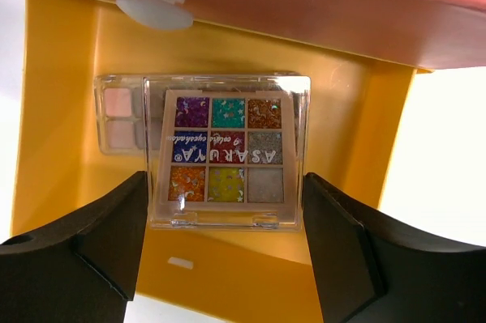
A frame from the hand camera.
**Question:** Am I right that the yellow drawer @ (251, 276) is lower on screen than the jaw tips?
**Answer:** Yes.

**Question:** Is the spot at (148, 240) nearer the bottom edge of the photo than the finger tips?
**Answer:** Yes.

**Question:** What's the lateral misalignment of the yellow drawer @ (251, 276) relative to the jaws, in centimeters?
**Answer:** 1.4 cm right.

